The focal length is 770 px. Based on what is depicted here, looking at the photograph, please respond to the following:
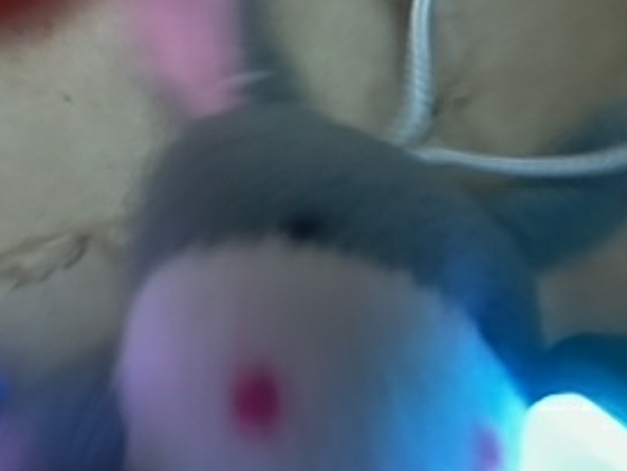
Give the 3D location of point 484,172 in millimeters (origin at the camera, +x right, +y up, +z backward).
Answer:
(19, 7, -89)

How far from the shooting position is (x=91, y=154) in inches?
3.10

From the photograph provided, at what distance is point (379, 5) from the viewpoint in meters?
0.08

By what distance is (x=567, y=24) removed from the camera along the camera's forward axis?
8.8 cm

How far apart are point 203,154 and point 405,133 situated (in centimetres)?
2.3

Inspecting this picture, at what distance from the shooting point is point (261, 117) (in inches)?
3.19

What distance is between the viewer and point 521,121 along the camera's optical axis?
0.291ft

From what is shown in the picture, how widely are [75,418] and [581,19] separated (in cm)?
7.0

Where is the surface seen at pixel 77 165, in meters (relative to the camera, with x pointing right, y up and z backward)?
(-0.025, 0.007, -0.078)

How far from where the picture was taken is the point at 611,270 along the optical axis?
3.65 inches

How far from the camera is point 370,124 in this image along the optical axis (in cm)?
8.6

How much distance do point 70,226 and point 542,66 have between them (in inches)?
2.16

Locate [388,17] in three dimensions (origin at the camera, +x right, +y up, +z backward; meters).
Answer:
(0.009, 0.024, -0.085)

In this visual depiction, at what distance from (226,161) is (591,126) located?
0.138ft

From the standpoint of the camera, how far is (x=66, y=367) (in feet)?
0.26

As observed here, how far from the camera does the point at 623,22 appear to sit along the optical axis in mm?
89
